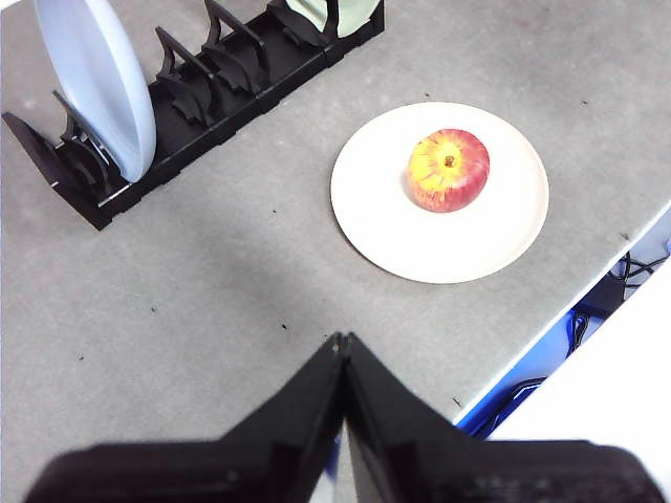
**Where along the depth axis is the point at (500, 300), counting from the camera?**
around 42.1 centimetres

**Camera distance of the point at (623, 372)?**
around 39.3 centimetres

**Not the pixel distance, the real one: how far is the point at (122, 379) from the point at (623, 372)?**
around 42.4 centimetres

**From where this photo was taken, how far away is the point at (164, 35)?**
around 50.0 centimetres

**How far is it from the point at (528, 353) over to the point at (500, 300)?**
around 5.0 centimetres

**how about the point at (122, 379), is it farther than 19 centimetres from the camera
Yes or no?**
yes

